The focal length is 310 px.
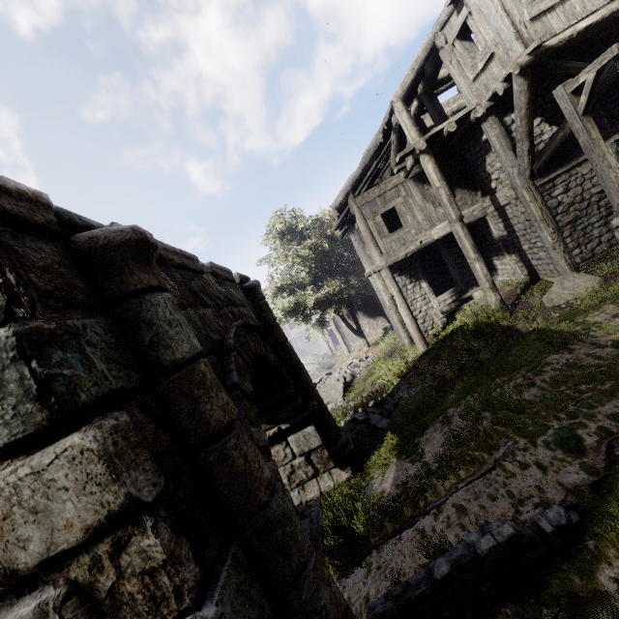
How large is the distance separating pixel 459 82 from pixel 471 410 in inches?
405

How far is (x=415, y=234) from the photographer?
42.6 feet

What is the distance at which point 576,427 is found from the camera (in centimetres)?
438

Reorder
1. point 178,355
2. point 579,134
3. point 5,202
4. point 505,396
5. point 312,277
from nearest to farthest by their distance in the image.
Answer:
1. point 5,202
2. point 178,355
3. point 505,396
4. point 579,134
5. point 312,277

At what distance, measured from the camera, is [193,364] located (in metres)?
2.50

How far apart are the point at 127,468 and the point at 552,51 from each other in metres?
11.8

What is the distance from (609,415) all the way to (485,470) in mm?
1826

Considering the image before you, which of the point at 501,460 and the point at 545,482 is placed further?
the point at 501,460

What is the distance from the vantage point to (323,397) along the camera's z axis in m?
16.9

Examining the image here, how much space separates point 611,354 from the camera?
16.7 ft

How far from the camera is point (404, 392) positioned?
10617 mm

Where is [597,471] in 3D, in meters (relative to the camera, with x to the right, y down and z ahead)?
(3.41, 1.92, 3.66)

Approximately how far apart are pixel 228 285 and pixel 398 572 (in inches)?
216

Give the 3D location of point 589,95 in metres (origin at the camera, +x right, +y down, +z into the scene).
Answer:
(6.42, -4.91, 7.09)

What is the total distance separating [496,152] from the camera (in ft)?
33.1

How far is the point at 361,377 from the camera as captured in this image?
1752cm

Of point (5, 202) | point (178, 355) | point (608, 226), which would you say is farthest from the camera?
point (608, 226)

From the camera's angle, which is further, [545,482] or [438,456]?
[438,456]

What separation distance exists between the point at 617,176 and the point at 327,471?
32.7 ft

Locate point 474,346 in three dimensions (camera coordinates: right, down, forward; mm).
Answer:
(5199, 1174, 9758)

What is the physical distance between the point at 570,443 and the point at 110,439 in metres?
5.41

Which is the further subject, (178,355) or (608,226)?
(608,226)

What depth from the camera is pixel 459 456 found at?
5.46m
